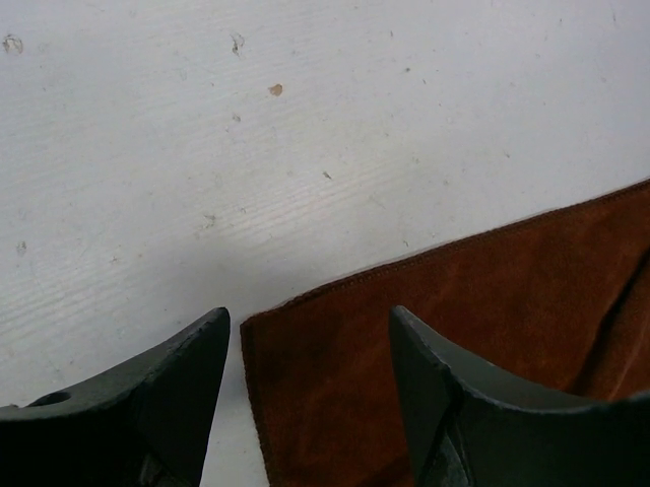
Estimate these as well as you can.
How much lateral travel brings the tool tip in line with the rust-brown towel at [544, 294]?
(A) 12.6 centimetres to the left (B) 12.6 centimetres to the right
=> (B) 12.6 centimetres to the right
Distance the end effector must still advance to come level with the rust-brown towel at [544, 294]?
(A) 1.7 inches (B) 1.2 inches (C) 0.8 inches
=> (A) 1.7 inches
